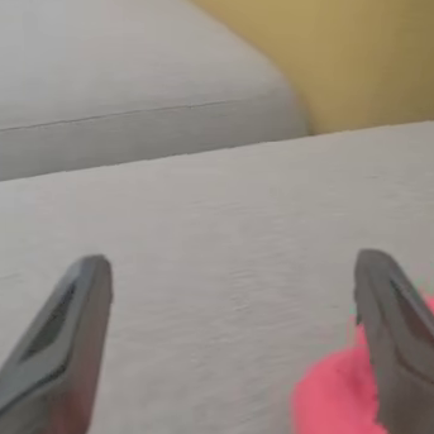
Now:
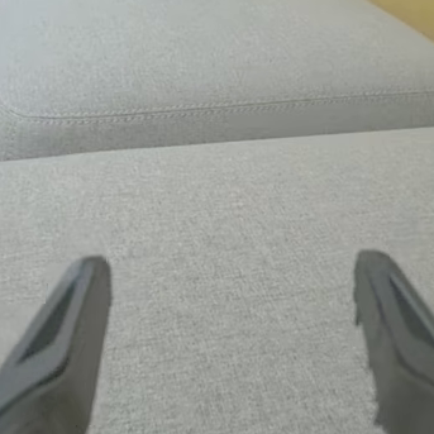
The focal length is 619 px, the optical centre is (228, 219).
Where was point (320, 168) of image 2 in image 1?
[82, 223]
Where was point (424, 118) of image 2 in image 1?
[234, 128]
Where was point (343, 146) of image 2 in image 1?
[117, 187]
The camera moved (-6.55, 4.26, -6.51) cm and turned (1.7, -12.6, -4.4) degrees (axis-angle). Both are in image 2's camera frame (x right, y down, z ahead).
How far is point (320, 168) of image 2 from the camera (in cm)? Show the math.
Same point in image 1: (82, 223)
Lens distortion: small
Without the rotation = (82, 223) rotated by (-1.7, 12.6, 4.4) degrees = (220, 235)
Shift in x = 220 - 320 = -100 px
Pixels from centre = 220 - 228 = -8 px
Depth = (focal length × move right - pixels from centre × move ahead) / shift = (619 × (-6.55) - (-8) × (-6.51)) / (-100) = (-4054.45 - 52.08) / (-100) = -4106.53 / (-100) = 41.1 cm
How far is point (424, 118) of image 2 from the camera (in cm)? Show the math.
Same point in image 1: (234, 128)
Lens distortion: small
Without the rotation = (234, 128) rotated by (-1.7, 12.6, 4.4) degrees = (379, 151)
Shift in x = 379 - 424 = -45 px
Pixels from centre = 379 - 228 = 151 px
Depth = (focal length × move right - pixels from centre × move ahead) / shift = (619 × (-6.55) - 151 × (-6.51)) / (-45) = (-4054.45 - (-983.01)) / (-45) = -3071.44 / (-45) = 68.3 cm
